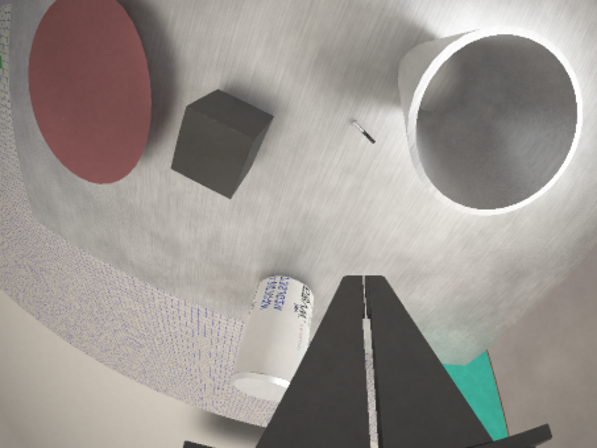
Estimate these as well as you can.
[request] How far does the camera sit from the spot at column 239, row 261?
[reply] 319 mm
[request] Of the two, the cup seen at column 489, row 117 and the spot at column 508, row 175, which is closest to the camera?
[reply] The spot at column 508, row 175
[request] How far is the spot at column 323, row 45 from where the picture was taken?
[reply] 176 mm
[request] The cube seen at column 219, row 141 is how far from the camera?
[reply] 180 mm
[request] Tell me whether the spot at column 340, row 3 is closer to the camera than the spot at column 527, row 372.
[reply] Yes
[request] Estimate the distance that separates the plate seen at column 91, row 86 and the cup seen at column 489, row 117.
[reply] 333 mm
